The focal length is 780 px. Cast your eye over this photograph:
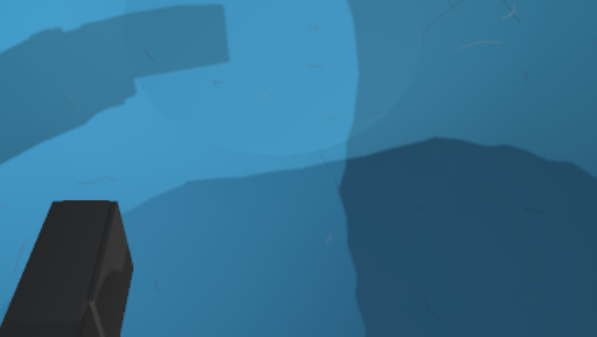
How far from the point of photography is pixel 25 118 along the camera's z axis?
0.584ft

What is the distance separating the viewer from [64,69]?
178mm

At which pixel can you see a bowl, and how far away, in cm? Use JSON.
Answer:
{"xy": [274, 111], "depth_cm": 19.2}

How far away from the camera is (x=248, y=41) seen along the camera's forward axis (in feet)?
0.583

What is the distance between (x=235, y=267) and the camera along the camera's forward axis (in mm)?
209

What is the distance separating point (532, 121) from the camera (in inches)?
6.94

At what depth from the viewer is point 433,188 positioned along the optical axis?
0.648 ft

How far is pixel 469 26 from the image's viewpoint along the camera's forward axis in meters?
0.172
